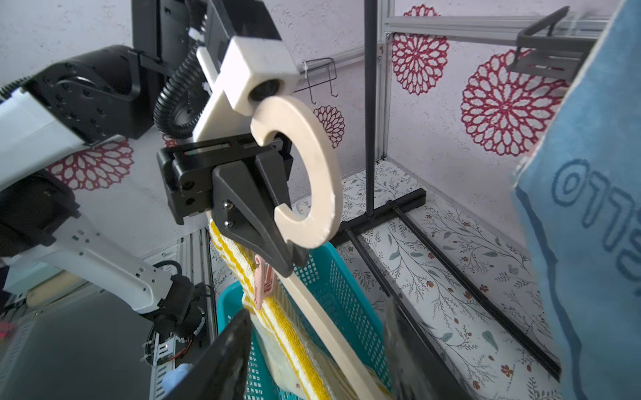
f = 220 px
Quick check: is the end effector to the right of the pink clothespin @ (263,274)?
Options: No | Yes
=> Yes
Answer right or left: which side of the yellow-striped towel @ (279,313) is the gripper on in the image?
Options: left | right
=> right
